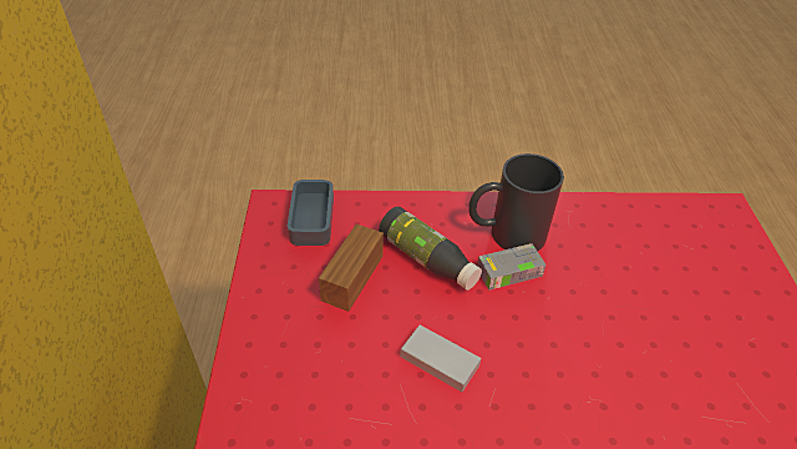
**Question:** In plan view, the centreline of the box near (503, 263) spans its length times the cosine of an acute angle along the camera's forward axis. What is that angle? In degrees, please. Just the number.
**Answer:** 70

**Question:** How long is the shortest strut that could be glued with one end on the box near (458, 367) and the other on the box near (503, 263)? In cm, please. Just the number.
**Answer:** 9.9

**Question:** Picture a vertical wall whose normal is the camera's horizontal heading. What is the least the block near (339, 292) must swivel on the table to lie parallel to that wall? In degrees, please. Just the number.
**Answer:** 66

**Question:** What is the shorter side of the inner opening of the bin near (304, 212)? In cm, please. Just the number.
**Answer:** 4.4

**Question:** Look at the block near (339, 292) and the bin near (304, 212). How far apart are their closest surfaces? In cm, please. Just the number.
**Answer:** 3.6

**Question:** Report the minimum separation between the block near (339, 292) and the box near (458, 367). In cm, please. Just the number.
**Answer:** 8.3

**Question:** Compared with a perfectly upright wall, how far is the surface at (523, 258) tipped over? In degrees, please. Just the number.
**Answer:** 90

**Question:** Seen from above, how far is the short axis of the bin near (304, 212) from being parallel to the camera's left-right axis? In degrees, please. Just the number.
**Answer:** 2

